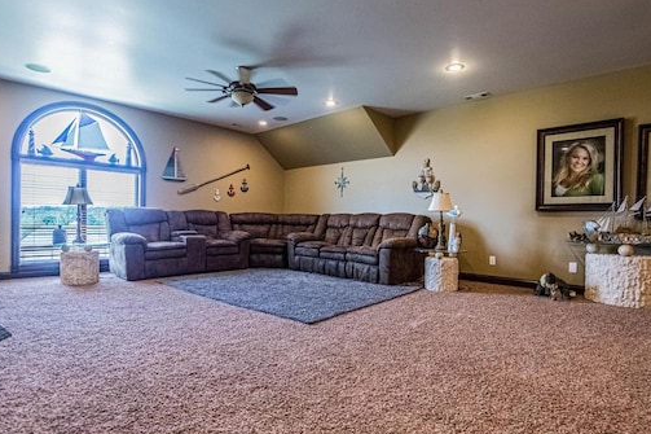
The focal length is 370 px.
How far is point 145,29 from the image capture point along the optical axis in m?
3.47

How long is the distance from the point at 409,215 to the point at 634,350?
137 inches

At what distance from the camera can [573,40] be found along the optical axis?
349 centimetres

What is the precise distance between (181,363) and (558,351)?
7.90 feet

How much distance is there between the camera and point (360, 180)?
22.3 ft

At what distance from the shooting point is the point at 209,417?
1579 millimetres

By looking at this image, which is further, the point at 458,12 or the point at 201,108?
the point at 201,108

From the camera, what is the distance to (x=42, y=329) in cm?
279

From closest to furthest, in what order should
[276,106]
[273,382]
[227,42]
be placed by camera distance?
[273,382], [227,42], [276,106]

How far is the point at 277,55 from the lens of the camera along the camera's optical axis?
13.0 feet

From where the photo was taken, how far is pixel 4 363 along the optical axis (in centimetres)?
215

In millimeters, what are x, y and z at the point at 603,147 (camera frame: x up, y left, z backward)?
(804, -3228, -4246)

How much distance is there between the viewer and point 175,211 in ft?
20.4

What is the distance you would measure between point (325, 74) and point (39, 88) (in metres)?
4.01

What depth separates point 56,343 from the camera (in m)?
2.49

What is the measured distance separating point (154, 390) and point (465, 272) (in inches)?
182

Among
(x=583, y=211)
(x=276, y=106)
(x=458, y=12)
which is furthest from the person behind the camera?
(x=276, y=106)

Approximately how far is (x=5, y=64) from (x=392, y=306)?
5.16 meters

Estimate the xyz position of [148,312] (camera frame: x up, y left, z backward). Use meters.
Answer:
(-0.86, 1.58, -3.31)

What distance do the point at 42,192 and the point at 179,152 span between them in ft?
6.79

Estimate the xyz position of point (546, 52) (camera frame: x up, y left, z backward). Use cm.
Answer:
(165, -224, -374)

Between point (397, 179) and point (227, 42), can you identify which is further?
point (397, 179)
